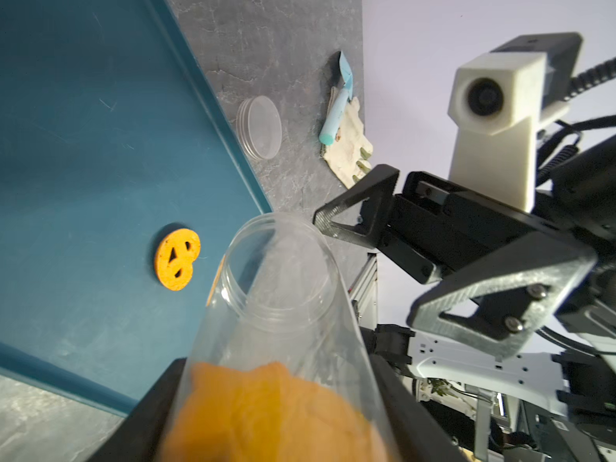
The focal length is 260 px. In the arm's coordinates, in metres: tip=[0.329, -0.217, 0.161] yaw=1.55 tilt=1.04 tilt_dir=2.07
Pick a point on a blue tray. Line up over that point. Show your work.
Blue tray: pixel (65, 143)
Where the gripper would land: (99, 304)
Offset right in the picture ~ -0.017 m
Offset up in the picture ~ 0.094 m
Picture right, in the arm's axes = (cos(yaw), sin(yaw)) = (cos(1.55), sin(1.55)) = (0.021, 1.000)
Picture up, in the arm's axes = (-sin(yaw), cos(yaw)) = (-1.000, 0.021)
Move = offset right * picture right + offset up * picture up = -0.017 * (0.021, 1.000) + 0.094 * (-1.000, 0.021) = (-0.094, -0.015) m
Goal = tip + move = (0.329, -0.217) + (-0.094, -0.015) = (0.235, -0.232) m
Length of the move = sqrt((-0.094)**2 + (-0.015)**2) = 0.095 m
Lined up to begin with (within 0.02 m)? 0.095 >= 0.02, so no
